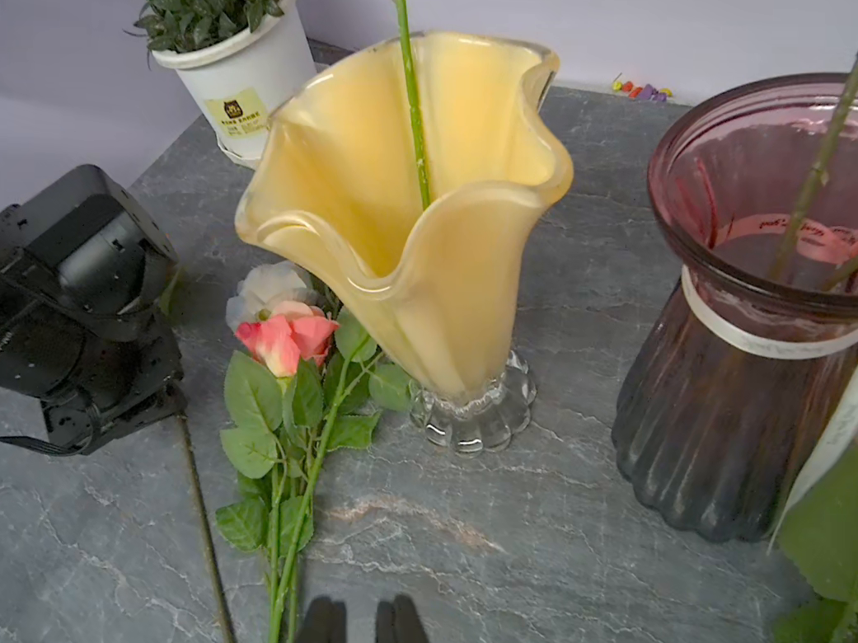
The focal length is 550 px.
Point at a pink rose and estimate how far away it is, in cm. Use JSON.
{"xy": [281, 339], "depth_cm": 41.0}
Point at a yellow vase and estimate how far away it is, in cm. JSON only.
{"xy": [424, 270], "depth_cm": 21.0}
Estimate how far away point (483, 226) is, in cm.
21.2
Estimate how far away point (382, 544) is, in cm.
36.9
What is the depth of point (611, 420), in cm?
36.9
